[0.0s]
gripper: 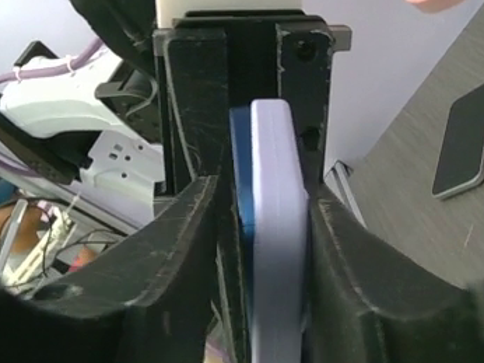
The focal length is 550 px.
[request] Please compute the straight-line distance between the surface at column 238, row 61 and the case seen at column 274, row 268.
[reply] roughly 106 mm
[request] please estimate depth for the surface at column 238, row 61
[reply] 206 mm or so.
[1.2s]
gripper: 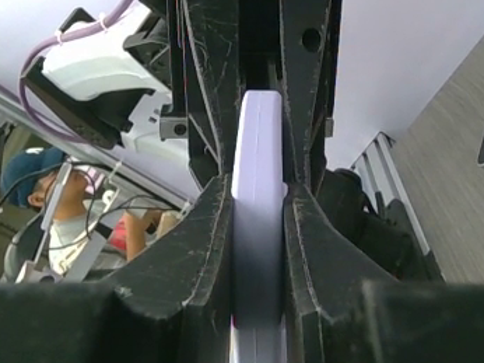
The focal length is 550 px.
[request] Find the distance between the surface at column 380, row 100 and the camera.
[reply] Estimated at 853 mm.
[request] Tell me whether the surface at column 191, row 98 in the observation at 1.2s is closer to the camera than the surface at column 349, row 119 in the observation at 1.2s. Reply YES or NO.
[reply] YES
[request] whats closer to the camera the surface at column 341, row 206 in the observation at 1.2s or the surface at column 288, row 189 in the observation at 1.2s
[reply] It's the surface at column 288, row 189 in the observation at 1.2s.
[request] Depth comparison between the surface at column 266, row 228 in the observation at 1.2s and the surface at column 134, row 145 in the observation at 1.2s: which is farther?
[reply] Probably the surface at column 134, row 145 in the observation at 1.2s.
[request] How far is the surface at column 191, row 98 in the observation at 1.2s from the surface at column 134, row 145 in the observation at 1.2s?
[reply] They're about 362 mm apart.
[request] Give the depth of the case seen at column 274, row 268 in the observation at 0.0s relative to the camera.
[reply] About 122 mm from the camera.
